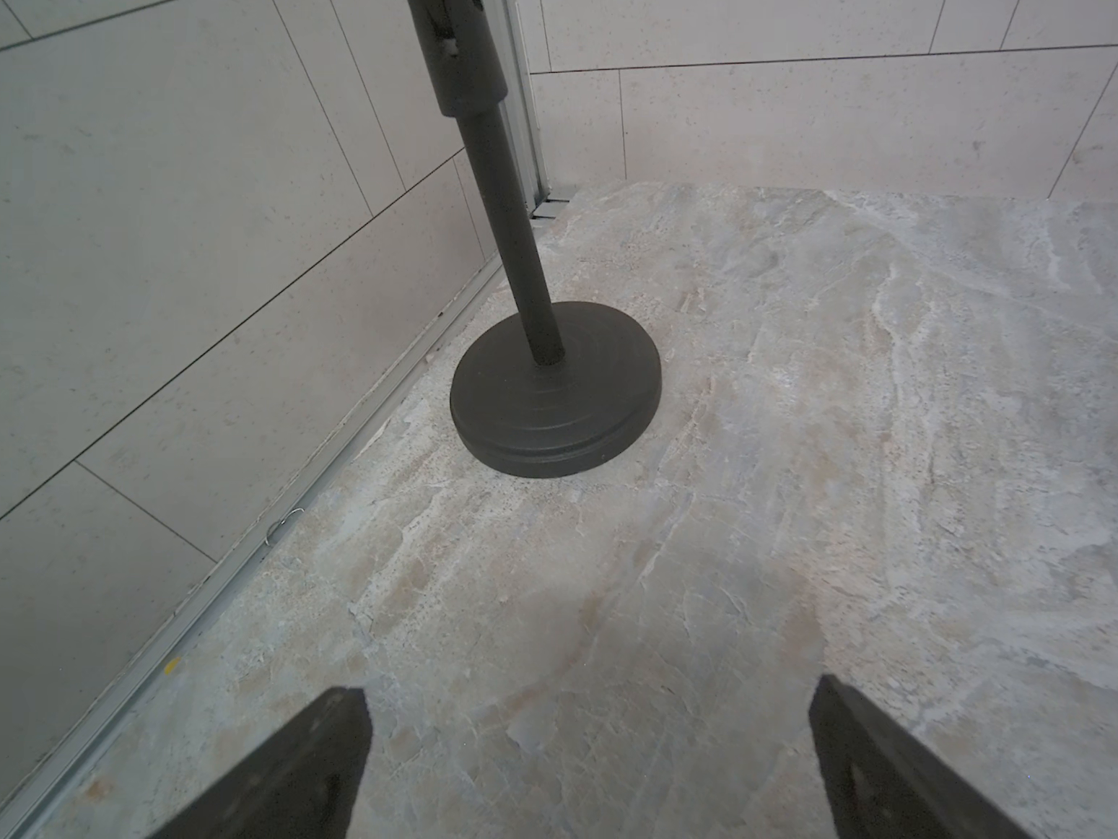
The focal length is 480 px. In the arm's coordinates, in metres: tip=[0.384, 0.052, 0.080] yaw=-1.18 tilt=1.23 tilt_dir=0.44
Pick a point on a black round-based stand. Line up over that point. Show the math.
Black round-based stand: pixel (557, 392)
Going straight down, the gripper lands at: (624, 778)
Error right in the picture ≈ -0.025 m
Error up in the picture ≈ 0.142 m
Picture right, in the arm's axes = (cos(yaw), sin(yaw)) = (cos(-1.18), sin(-1.18)) = (0.381, -0.925)
Picture up, in the arm's axes = (-sin(yaw), cos(yaw)) = (0.925, 0.381)
Move = error right × picture right + error up × picture up = -0.025 × (0.381, -0.925) + 0.142 × (0.925, 0.381) = (0.122, 0.077) m
Target = tip + move = (0.384, 0.052) + (0.122, 0.077) = (0.506, 0.129) m
Length of the move = √(0.122² + 0.077²) = 0.144 m
Lined up before moving (within 0.02 m)? 0.144 ≥ 0.02, so no
